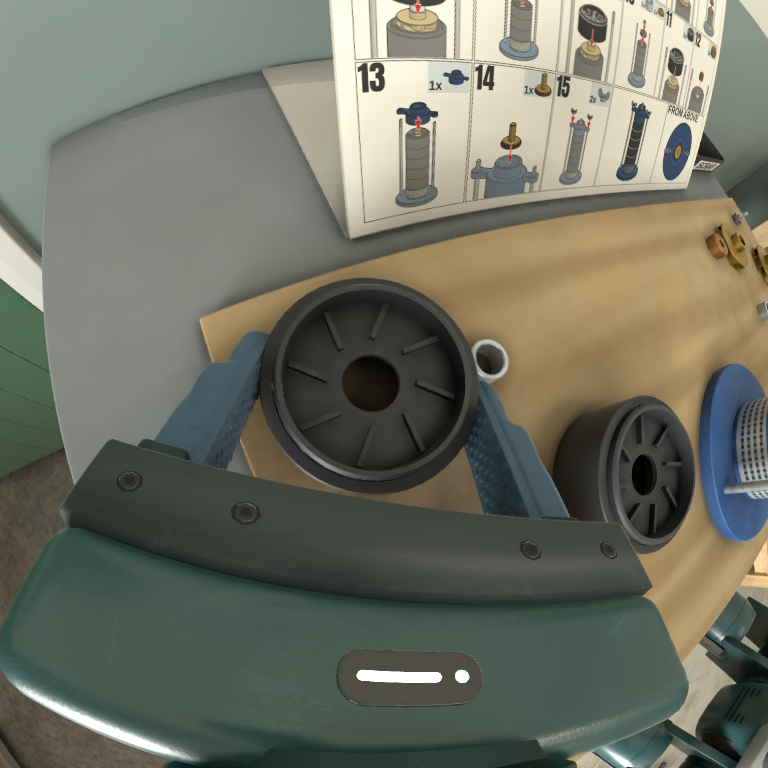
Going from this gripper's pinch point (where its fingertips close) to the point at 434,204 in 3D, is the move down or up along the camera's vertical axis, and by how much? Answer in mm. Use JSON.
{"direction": "up", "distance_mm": 102}

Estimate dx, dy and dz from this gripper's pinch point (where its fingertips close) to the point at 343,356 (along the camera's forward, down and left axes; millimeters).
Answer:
(-12, -8, 9)

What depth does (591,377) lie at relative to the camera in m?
0.20

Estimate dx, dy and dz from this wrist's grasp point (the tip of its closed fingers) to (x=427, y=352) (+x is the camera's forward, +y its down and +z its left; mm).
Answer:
(-5, -10, -23)

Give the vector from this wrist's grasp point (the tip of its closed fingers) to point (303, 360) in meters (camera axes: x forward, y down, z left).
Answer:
(-0.015, -0.006, 0.023)

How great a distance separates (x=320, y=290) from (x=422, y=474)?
0.247 ft

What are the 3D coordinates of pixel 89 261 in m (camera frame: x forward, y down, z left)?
(0.170, -0.071, 0.170)

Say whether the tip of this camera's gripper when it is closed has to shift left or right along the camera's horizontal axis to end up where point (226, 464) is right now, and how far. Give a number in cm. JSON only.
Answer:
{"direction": "left", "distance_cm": 3.8}

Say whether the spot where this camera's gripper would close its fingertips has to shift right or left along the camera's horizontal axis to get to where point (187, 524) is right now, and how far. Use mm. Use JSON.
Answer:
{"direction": "left", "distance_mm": 23}

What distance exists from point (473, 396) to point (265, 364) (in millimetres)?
75

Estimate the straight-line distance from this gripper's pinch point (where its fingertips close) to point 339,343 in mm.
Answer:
22

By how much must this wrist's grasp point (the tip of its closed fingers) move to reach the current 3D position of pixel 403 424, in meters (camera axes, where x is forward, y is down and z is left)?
(-0.014, 0.017, -0.013)

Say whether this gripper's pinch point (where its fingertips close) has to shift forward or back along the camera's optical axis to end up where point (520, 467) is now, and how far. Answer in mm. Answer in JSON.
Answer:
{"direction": "back", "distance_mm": 45}

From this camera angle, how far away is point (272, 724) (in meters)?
0.03

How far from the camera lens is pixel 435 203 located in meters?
0.21

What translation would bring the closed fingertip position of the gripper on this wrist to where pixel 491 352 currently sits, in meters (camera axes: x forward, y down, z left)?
(0.032, -0.013, -0.059)

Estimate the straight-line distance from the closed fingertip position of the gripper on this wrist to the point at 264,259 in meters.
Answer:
0.09

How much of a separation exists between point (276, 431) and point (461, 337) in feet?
0.25

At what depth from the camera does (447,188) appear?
0.20 m

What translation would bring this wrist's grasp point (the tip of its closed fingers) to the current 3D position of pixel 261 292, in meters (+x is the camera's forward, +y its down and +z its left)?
(0.035, -0.044, 0.056)
